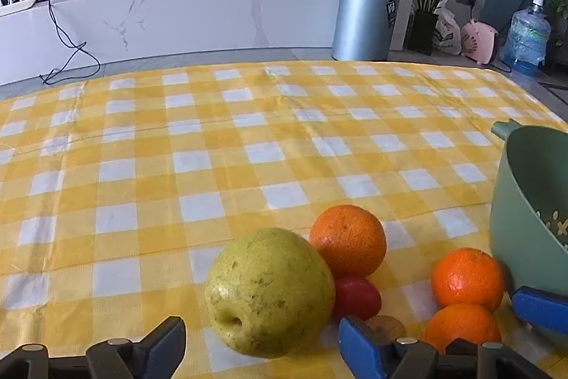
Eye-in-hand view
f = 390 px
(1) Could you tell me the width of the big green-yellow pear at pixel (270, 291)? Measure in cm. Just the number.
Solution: 6.1
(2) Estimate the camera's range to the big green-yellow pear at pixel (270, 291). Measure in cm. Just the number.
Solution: 16.9
